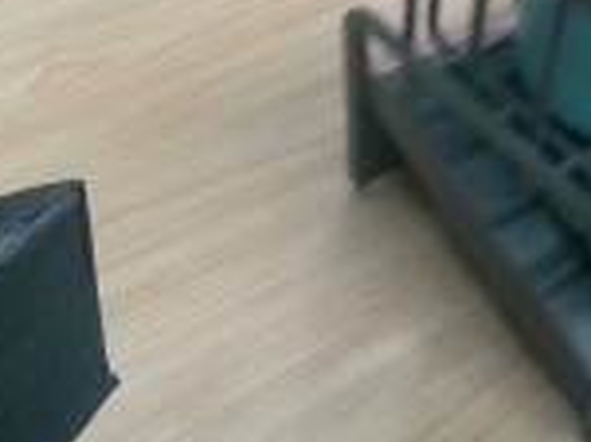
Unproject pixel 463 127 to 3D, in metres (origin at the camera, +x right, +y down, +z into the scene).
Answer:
(0.040, -0.022, 0.197)

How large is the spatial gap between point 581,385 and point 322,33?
0.491 feet

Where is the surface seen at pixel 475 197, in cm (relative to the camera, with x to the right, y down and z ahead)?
(4.1, -0.5, 18.6)

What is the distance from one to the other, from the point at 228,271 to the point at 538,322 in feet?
0.251

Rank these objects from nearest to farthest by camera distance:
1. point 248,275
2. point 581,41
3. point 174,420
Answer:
point 581,41 < point 174,420 < point 248,275

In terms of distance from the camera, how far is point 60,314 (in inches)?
3.25

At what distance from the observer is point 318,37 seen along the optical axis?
0.275 meters

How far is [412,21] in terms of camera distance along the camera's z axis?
19.8 centimetres

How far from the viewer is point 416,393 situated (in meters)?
0.189

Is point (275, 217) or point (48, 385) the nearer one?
point (48, 385)

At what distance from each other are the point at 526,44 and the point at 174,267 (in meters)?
0.100

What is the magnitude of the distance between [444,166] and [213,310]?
6.4 cm

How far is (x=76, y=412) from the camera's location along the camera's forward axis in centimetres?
8.6

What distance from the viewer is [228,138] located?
0.804 ft

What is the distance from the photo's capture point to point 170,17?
283 millimetres

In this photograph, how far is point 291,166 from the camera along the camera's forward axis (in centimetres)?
23.6

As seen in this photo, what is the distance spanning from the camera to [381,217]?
0.732ft

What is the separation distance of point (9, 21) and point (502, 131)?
181mm

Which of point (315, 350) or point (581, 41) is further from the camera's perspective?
point (315, 350)

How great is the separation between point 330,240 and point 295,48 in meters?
0.080

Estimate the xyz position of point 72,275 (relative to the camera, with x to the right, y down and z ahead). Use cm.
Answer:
(-2.0, 0.5, 8.4)

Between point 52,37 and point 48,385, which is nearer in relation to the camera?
point 48,385

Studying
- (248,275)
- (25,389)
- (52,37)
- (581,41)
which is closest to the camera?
(25,389)
